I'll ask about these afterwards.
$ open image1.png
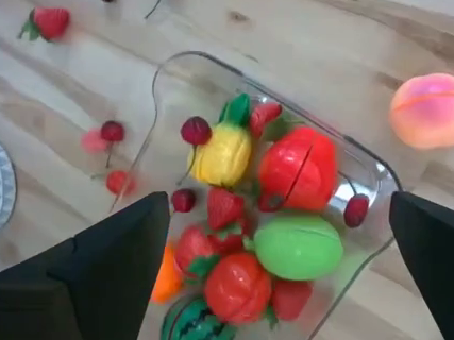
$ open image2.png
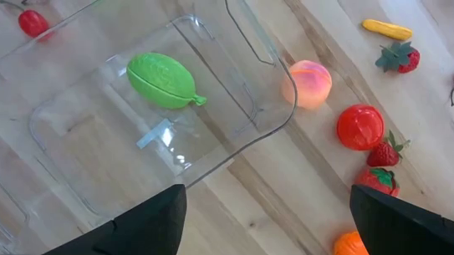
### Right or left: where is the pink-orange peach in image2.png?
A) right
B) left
A

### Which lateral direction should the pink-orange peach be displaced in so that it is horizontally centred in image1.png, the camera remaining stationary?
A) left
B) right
A

